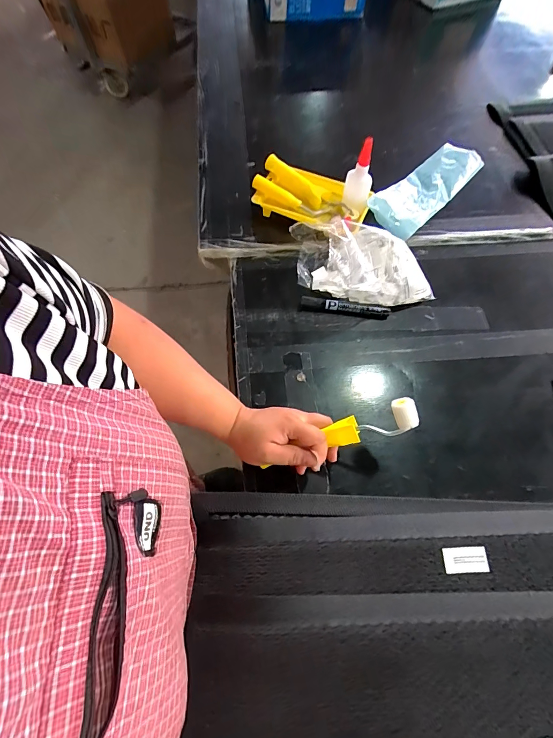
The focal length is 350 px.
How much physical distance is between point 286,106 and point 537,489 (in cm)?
86.5

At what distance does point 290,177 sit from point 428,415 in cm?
47.7

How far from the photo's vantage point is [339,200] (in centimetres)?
62.8

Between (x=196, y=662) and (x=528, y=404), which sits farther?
(x=528, y=404)

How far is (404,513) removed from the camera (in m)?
0.426

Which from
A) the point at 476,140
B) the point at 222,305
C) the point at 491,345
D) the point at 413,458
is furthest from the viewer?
the point at 222,305

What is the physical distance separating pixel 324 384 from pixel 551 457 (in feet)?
1.055

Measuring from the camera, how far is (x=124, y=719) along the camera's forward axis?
0.651ft

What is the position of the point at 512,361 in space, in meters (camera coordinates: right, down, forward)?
(0.362, -0.011, 0.535)

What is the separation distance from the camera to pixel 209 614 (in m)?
0.374

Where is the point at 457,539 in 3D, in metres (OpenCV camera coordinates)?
(0.212, 0.199, 0.409)

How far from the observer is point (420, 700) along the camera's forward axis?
1.113 feet

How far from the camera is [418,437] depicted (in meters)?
0.486

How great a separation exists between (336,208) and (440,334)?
0.288 metres

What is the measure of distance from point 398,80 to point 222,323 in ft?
3.212

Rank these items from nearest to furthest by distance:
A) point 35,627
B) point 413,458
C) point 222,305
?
point 35,627 → point 413,458 → point 222,305

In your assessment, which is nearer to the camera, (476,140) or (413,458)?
(413,458)

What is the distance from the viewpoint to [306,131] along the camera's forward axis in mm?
809

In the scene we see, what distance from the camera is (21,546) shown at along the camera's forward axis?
0.543 ft

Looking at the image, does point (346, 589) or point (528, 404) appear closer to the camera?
point (346, 589)

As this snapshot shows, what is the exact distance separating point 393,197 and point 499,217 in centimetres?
20.5

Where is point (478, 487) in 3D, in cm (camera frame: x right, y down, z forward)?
(26.4, 15.4, 45.6)

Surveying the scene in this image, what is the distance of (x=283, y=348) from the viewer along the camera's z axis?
53.7cm
